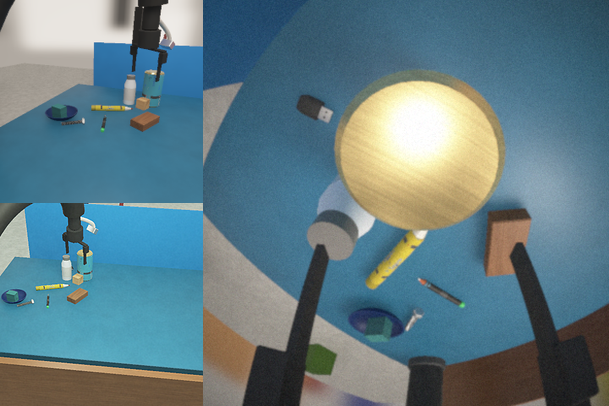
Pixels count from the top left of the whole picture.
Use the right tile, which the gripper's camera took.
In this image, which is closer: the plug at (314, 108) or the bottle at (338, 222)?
The bottle sits closer.

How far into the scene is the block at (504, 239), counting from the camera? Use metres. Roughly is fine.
About 0.22 m from the camera.

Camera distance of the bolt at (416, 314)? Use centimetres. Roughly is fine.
Looks like 31 cm.

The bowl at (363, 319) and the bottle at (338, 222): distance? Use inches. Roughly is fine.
Straight line: 12 in.

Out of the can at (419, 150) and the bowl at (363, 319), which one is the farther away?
The bowl is the more distant one.

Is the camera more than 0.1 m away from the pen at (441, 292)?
yes

